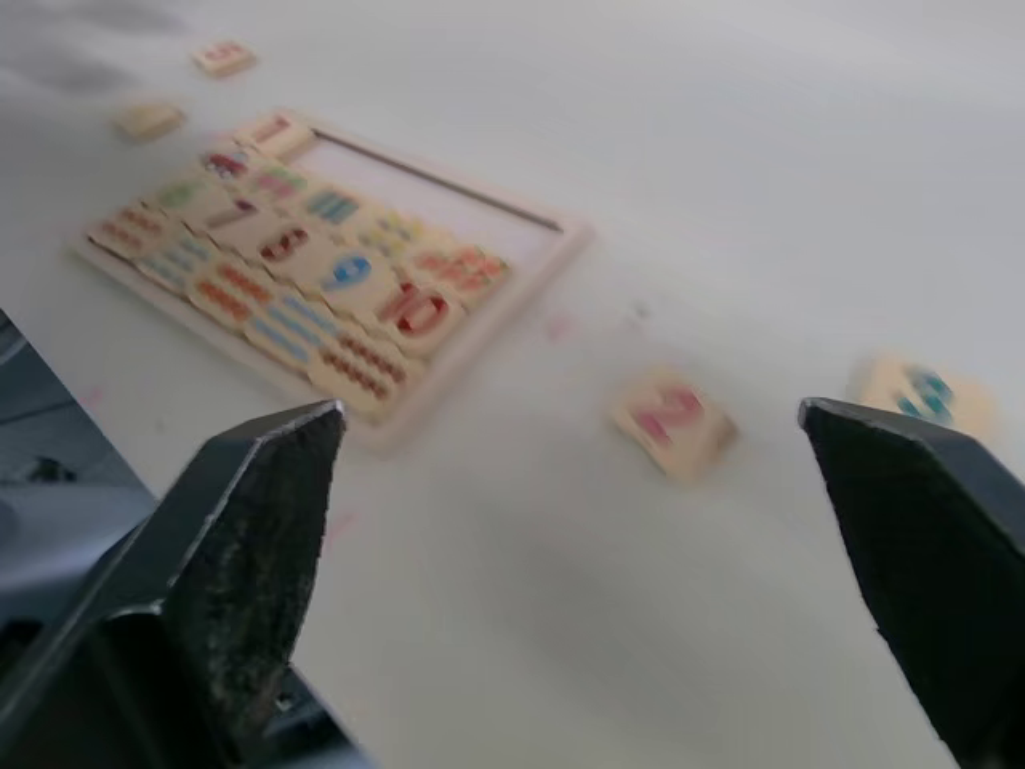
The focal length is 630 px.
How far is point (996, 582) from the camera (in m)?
0.061
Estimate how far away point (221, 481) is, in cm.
6.7
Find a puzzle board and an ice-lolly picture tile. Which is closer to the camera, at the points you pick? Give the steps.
Puzzle board: pixel (346, 268), depth ≈ 24.7 cm
Ice-lolly picture tile: pixel (130, 233), depth ≈ 27.5 cm
Compare the depths: 24.7 < 27.5
Closer: puzzle board
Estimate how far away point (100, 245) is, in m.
0.273
